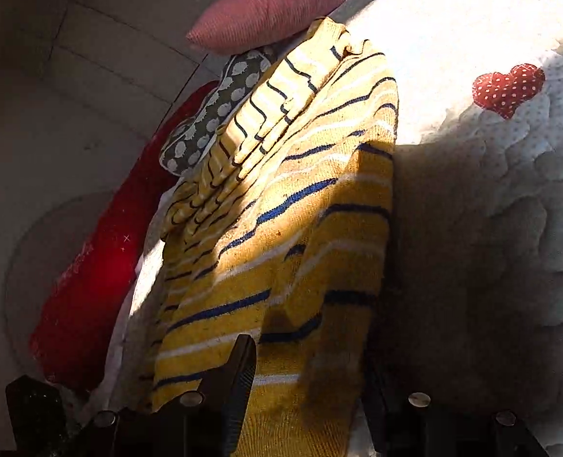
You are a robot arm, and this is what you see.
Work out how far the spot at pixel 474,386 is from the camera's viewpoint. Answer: 2.8 inches
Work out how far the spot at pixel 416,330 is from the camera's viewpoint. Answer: 4.0 inches
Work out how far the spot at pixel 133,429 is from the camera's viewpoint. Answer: 2.4 inches
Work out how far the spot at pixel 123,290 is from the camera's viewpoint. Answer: 32.8 inches
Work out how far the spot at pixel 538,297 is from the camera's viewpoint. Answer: 2.6 inches
